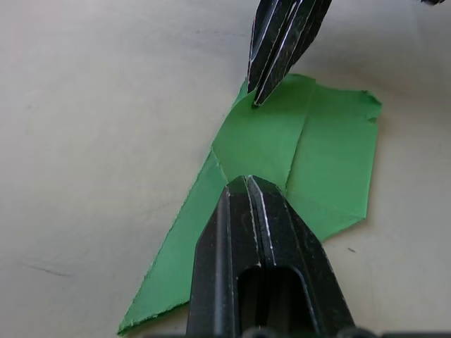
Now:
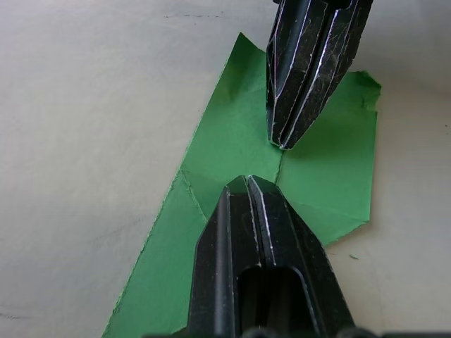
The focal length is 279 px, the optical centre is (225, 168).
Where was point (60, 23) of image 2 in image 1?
[98, 30]
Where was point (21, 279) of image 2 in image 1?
[64, 249]
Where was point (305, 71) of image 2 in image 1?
moved
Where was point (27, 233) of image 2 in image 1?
[69, 210]
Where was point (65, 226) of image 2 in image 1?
[102, 207]
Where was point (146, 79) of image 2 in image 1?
[175, 85]
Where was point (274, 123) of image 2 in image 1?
moved
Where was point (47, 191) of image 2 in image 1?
[86, 176]
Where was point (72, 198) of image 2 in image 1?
[108, 184]
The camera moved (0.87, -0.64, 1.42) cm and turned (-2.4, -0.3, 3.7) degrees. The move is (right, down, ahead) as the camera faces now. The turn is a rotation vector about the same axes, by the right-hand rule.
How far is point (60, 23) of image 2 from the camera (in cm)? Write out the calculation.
In image 1: (98, 30)
Lens distortion: small
With the camera's turn undone = (98, 30) rotated by (2.4, 0.3, -3.7) degrees = (88, 24)
Disparity in x = 88 - 60 = 28 px
Pixels from centre = 88 - 225 = -137 px
Depth = (focal length · move right - pixels from centre · move ahead) / disparity = (279 · 0.87 - (-137) · 1.42) / 28 = (242.73 - (-194.54)) / 28 = 437.27 / 28 = 15.6 cm
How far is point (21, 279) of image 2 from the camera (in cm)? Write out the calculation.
In image 1: (64, 249)
Lens distortion: small
With the camera's turn undone = (64, 249) rotated by (2.4, 0.3, -3.7) degrees = (73, 246)
Disparity in x = 73 - 21 = 52 px
Pixels from centre = 73 - 225 = -152 px
Depth = (focal length · move right - pixels from centre · move ahead) / disparity = (279 · 0.87 - (-152) · 1.42) / 52 = (242.73 - (-215.84)) / 52 = 458.57 / 52 = 8.8 cm
